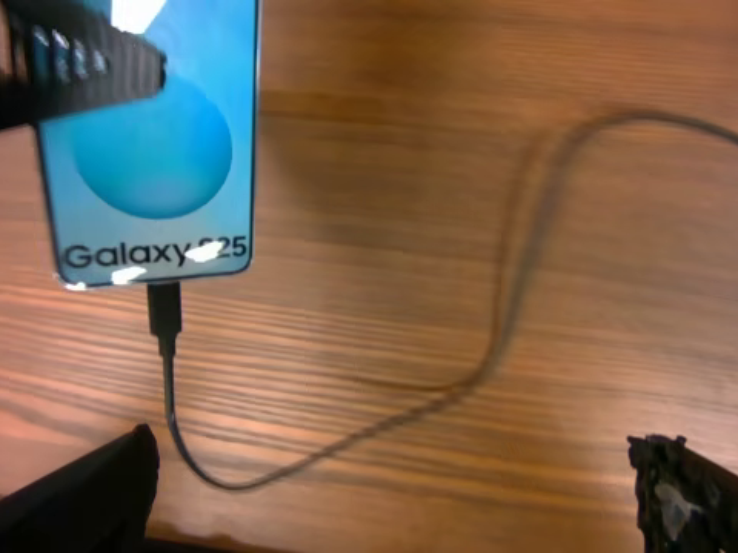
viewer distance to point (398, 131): 0.29 m.
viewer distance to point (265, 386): 0.36 m.
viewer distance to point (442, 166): 0.29 m.
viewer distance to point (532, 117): 0.28 m.
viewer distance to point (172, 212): 0.19 m.
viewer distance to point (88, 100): 0.15 m.
